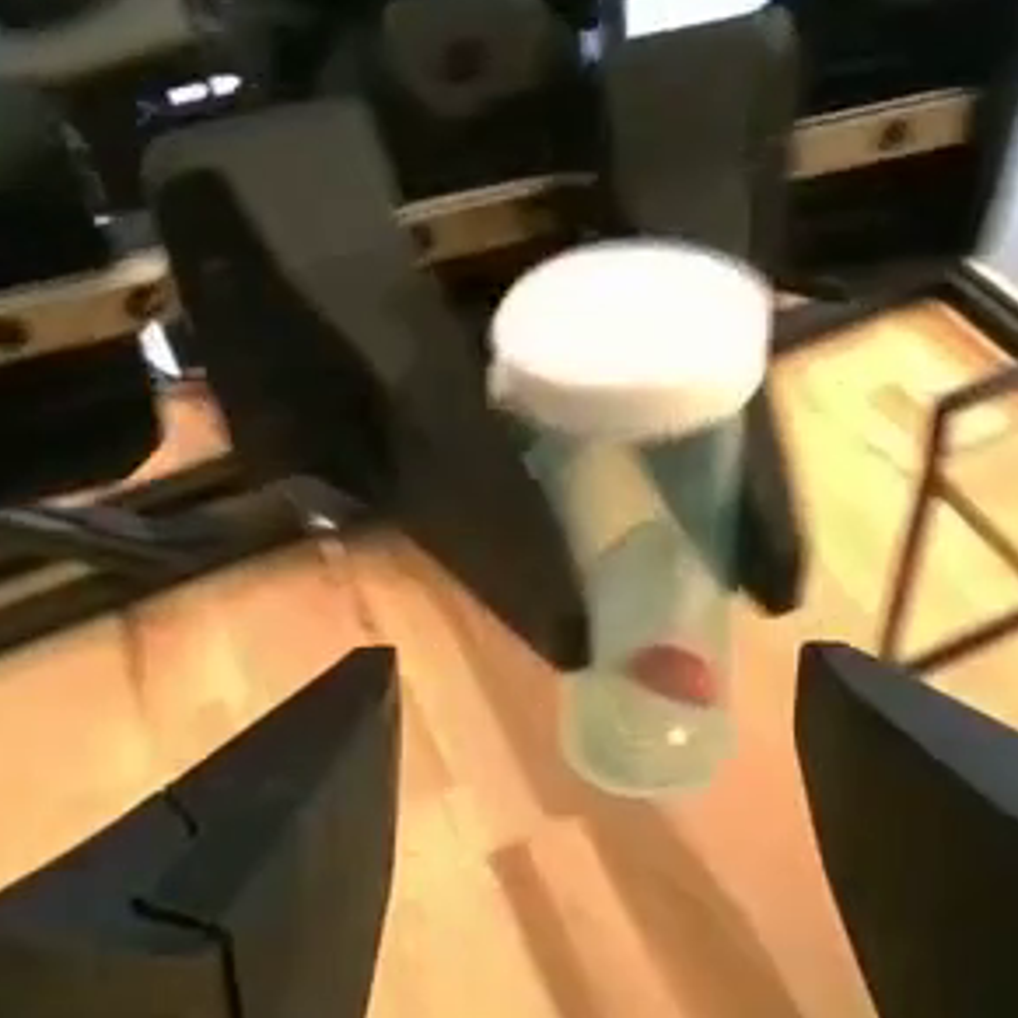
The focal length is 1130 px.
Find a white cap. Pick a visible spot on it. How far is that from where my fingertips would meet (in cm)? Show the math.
Where the fingertips would meet: pixel (619, 687), depth ≈ 10.9 cm
White cap: pixel (631, 337), depth ≈ 10.8 cm
Ahead = object depth - fingertip depth = 10.8 - 10.9 = -0.1 cm
Right of the fingertips ≈ 0.1 cm
Down from the fingertips ≈ -3.3 cm
Distance = √(ahead² + right² + down²) = √((-0.1)² + 0.1² + (-3.3)²) = 3.3 cm
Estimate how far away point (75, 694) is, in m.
0.59
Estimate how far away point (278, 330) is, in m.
0.15
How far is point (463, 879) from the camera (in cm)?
49.3
